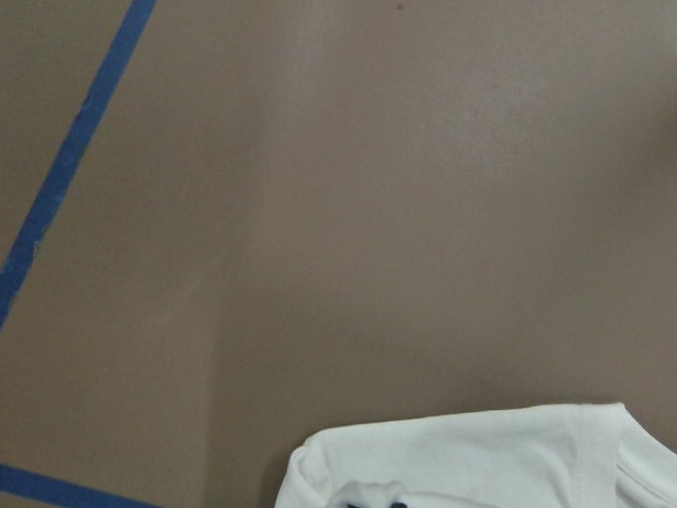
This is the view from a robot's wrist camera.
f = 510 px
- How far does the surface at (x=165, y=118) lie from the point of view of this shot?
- 24.5 cm
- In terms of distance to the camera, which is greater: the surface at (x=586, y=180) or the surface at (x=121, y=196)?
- the surface at (x=586, y=180)
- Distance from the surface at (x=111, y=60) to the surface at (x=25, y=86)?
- 3.9 cm
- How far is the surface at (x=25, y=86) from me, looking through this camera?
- 23.0 cm
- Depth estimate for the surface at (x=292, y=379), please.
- 24.5 cm
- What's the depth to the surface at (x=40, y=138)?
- 22.9 cm
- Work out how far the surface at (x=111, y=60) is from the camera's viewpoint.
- 24.1 cm
